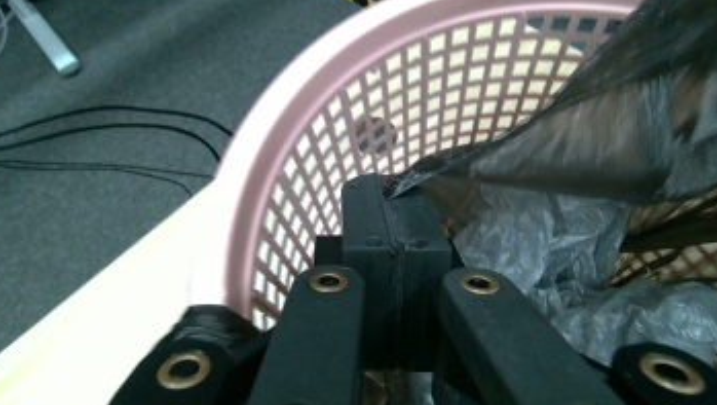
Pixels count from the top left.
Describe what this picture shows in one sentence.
A black gripper reaches into a pink lattice-sided plastic basket holding crumpled translucent gray plastic, with a gray floor and black cables off to the left.
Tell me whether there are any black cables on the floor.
Yes, black cables lie on the gray floor at the left.
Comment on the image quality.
Slightly soft and grainy, with overexposed bright areas.
How far away does pixel (237, 21) sit from the point where this was shot? Give it in meters.
Roughly 1.53 meters from the viewpoint.
